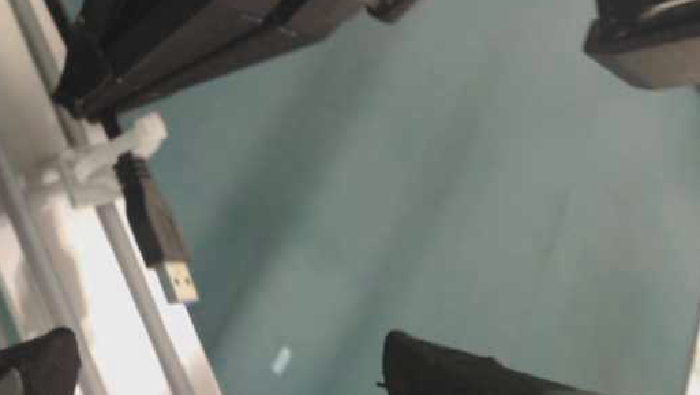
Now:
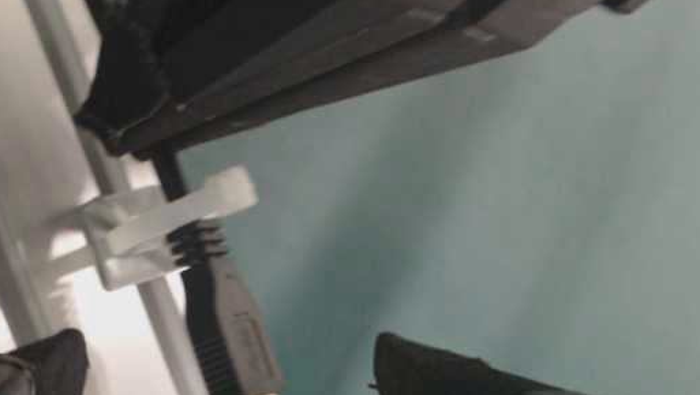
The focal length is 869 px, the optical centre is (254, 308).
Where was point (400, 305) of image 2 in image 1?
[288, 245]
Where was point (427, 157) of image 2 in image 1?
[307, 142]
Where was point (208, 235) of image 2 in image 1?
[138, 164]
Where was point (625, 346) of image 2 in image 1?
[469, 286]
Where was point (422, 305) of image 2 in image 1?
[305, 246]
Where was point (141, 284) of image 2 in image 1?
[97, 207]
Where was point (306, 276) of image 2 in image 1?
[217, 221]
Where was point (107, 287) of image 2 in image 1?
[75, 208]
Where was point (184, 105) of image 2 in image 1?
[122, 79]
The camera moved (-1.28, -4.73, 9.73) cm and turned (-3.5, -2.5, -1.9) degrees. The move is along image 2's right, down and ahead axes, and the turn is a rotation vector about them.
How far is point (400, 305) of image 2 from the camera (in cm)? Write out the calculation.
Match in image 1: (288, 245)
Lens distortion: small
Corrected for the turn = (288, 245) rotated by (3.5, 2.5, 1.9) degrees = (329, 193)
Shift in y = 193 - 305 = -112 px
Pixels from centre = 193 - 308 = -115 px
Depth = (focal length * move down - pixels from centre * move ahead) / shift = (869 * (-4.73) - (-115) * 9.73) / (-112) = (-4110.37 - (-1118.95)) / (-112) = -2991.42 / (-112) = 26.7 cm
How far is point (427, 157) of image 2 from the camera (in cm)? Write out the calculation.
Match in image 1: (307, 142)
Lens distortion: small
Corrected for the turn = (307, 142) rotated by (3.5, 2.5, 1.9) degrees = (353, 88)
Shift in x = 353 - 427 = -74 px
Pixels from centre = 353 - 254 = 99 px
Depth = (focal length * move right - pixels from centre * move ahead) / shift = (869 * (-1.28) - 99 * 9.73) / (-74) = (-1112.32 - 963.27) / (-74) = -2075.59 / (-74) = 28.0 cm
